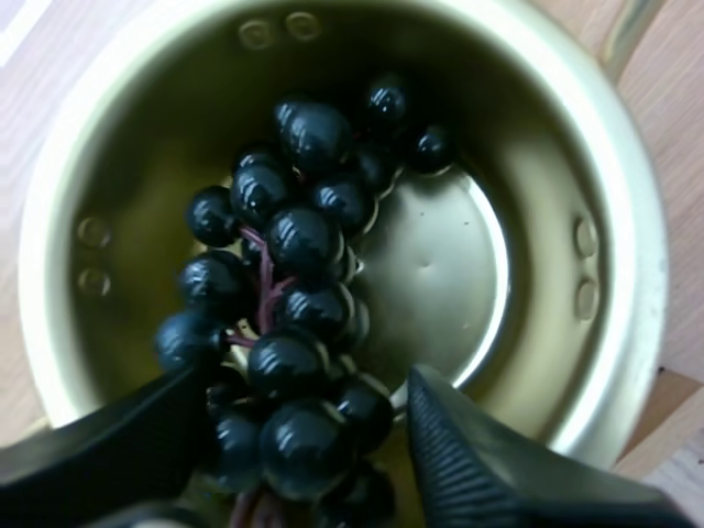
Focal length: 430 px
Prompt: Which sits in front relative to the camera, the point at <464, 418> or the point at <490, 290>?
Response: Closer: the point at <464, 418>

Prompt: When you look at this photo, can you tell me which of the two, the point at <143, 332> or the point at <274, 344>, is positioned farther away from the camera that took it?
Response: Probably the point at <143, 332>.

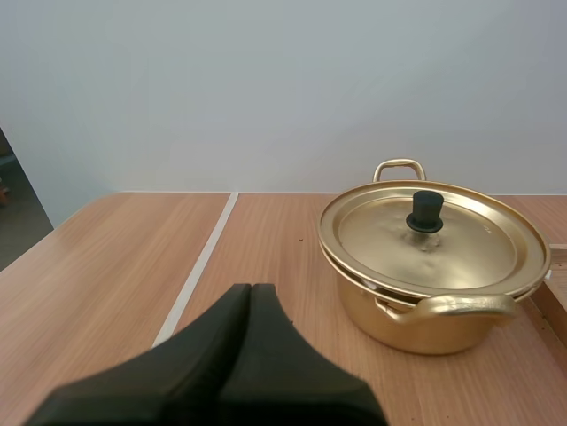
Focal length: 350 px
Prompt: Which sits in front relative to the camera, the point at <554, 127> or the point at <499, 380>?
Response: Closer: the point at <499, 380>

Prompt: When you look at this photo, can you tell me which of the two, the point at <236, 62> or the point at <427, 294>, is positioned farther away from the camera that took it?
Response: Probably the point at <236, 62>.

